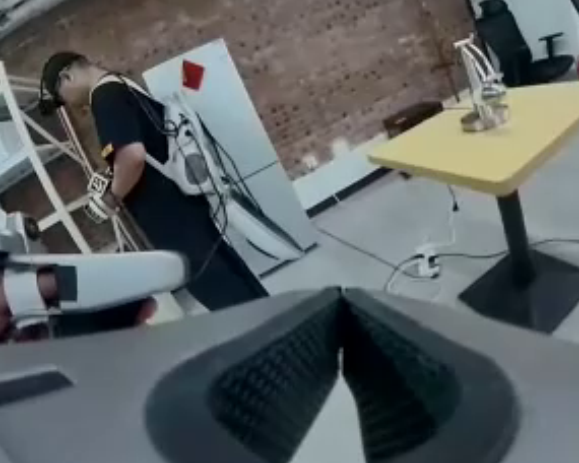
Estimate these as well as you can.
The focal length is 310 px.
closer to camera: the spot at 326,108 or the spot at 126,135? the spot at 126,135
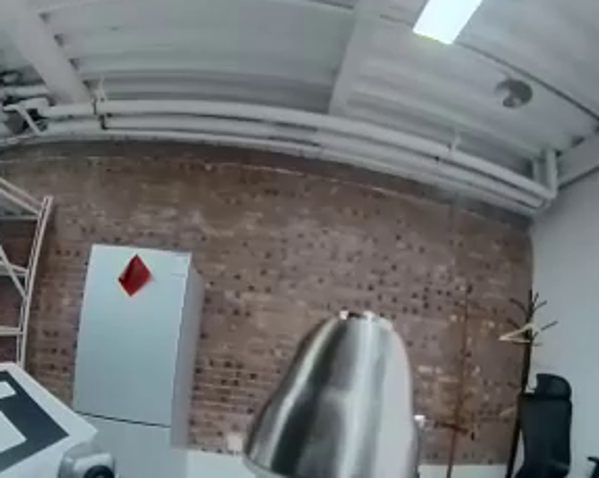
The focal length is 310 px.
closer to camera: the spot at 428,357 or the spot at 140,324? the spot at 140,324
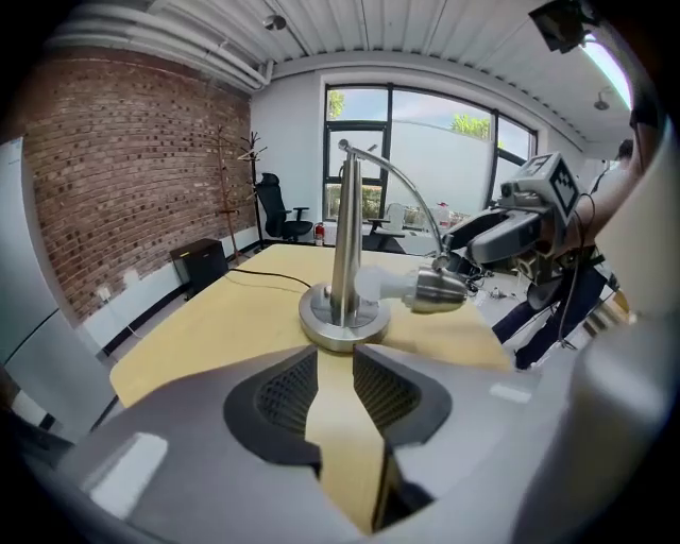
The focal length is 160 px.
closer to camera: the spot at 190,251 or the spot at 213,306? the spot at 213,306
